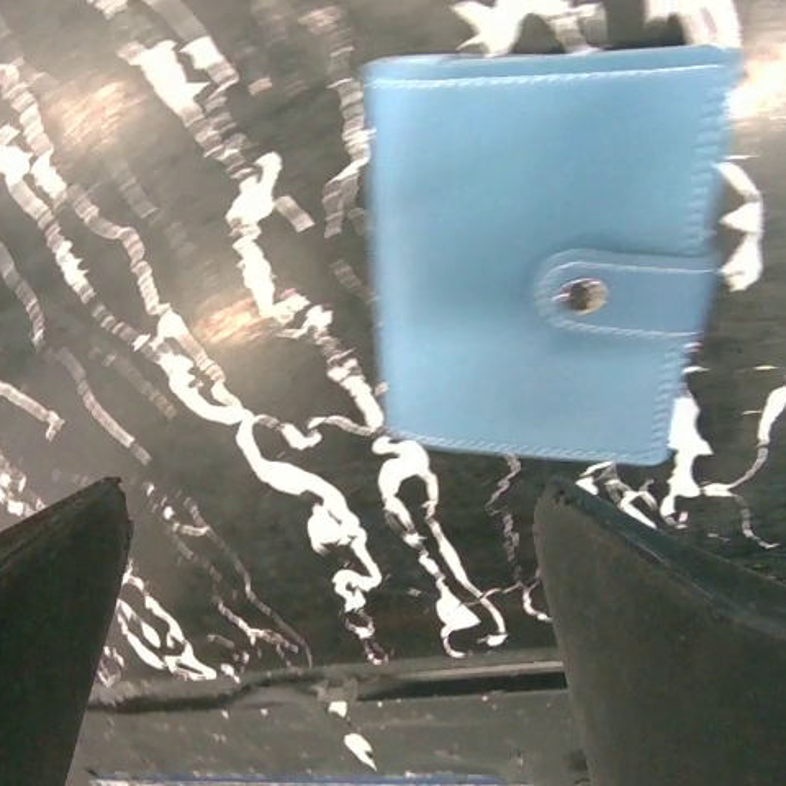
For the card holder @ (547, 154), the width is 0.08m.
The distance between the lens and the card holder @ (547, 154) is 0.16m.
